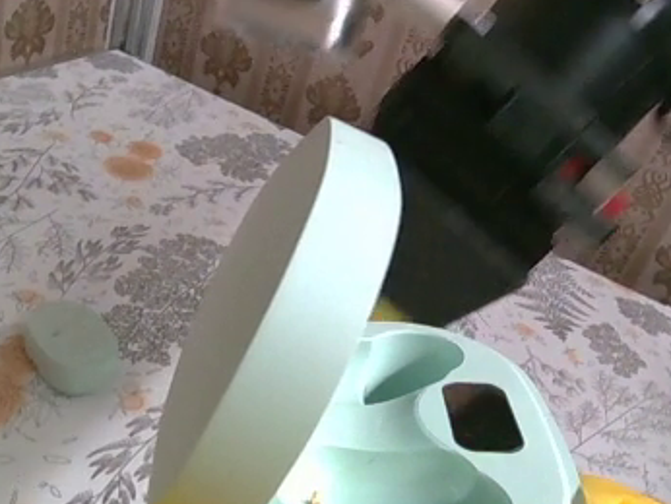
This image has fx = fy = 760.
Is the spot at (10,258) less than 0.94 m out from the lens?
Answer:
yes
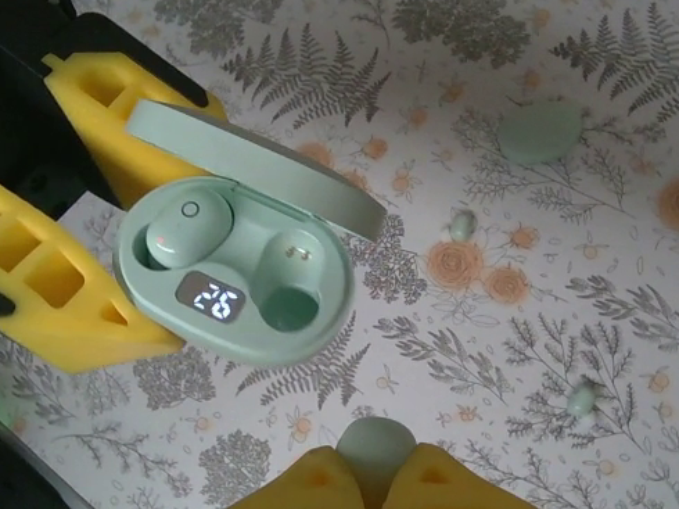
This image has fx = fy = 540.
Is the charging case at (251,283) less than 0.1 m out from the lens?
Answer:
no
